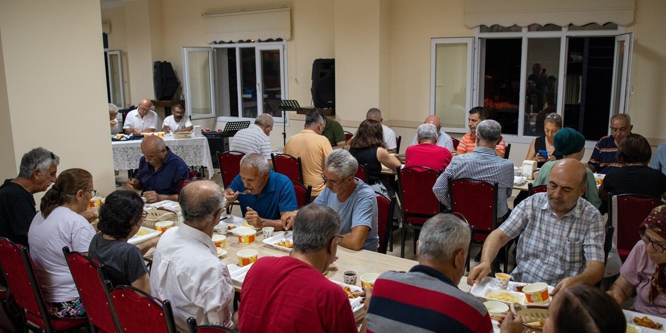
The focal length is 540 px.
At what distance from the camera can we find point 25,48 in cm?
456

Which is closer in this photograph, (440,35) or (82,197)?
(82,197)

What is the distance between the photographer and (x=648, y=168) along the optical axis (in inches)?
168

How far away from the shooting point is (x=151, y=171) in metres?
4.92

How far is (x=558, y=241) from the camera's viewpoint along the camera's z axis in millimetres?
2953

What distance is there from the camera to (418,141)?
5715 mm

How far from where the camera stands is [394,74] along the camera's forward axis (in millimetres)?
8930

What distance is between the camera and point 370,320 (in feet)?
6.27

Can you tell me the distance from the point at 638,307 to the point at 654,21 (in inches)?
216

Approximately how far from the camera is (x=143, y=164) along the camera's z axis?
4.98 m

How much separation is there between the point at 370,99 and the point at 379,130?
331 centimetres

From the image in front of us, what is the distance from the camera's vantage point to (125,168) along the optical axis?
7.69 meters

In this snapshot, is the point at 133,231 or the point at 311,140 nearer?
the point at 133,231

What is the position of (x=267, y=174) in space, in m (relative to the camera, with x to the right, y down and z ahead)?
(-0.47, 0.06, 3.92)

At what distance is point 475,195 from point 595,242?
1487mm

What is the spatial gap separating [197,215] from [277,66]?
322 inches

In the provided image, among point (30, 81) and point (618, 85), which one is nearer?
point (30, 81)

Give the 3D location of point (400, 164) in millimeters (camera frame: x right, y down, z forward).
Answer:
(701, -24, 5602)

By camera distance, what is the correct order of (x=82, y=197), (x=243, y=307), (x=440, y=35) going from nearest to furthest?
(x=243, y=307) < (x=82, y=197) < (x=440, y=35)

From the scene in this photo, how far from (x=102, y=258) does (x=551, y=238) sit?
7.79 feet

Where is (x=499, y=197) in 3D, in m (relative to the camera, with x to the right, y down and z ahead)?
(1.37, 0.25, 4.44)

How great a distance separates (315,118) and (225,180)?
1232mm

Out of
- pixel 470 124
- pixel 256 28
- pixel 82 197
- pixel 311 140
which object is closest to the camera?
pixel 82 197
